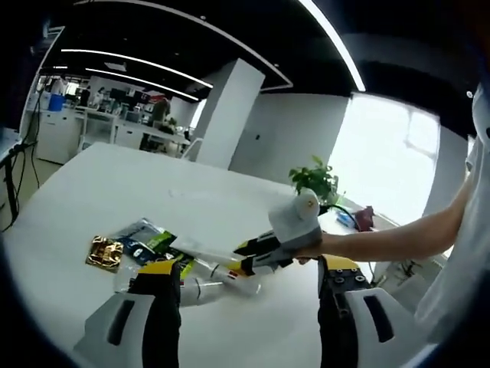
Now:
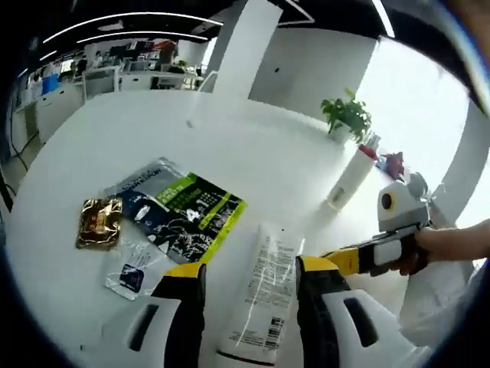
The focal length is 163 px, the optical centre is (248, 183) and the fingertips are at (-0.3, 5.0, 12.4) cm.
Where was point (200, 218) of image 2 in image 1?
[174, 258]
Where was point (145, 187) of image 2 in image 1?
[137, 237]
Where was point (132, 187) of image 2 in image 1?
[128, 236]
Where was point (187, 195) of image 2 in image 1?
[165, 244]
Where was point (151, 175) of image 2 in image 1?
[140, 230]
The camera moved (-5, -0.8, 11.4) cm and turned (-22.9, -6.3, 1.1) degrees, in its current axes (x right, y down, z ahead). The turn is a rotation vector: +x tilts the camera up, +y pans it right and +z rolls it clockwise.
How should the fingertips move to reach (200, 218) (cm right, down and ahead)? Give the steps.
Match in image 1: (174, 258)
Lens distortion: too large to triangulate
Depth ≈ 17.6 cm
Right of the camera ≈ -5.5 cm
Down from the camera ≈ 4.0 cm
From the fingertips = (right, down, depth) - fingertips = (-5.5, 4.0, 17.6) - (-0.3, 5.0, 12.4) = (-5.2, -1.0, 5.2) cm
Between the fingers? no
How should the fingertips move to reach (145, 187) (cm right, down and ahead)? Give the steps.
Match in image 1: (137, 237)
Lens distortion: too large to triangulate
Depth ≈ 18.1 cm
Right of the camera ≈ -13.4 cm
Down from the camera ≈ 0.5 cm
From the fingertips = (right, down, depth) - fingertips = (-13.4, 0.5, 18.1) - (-0.3, 5.0, 12.4) = (-13.1, -4.5, 5.7) cm
Between the fingers? no
